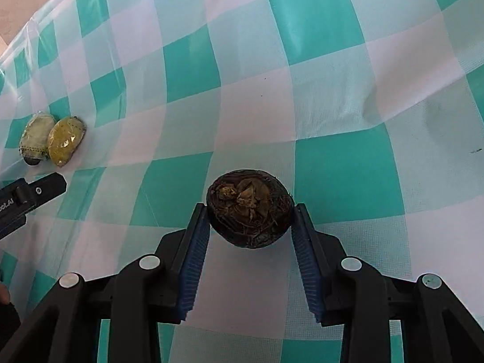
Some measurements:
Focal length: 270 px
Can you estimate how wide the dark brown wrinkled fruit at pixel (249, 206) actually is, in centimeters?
3.6 cm
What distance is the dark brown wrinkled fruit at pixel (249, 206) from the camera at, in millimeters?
107 mm
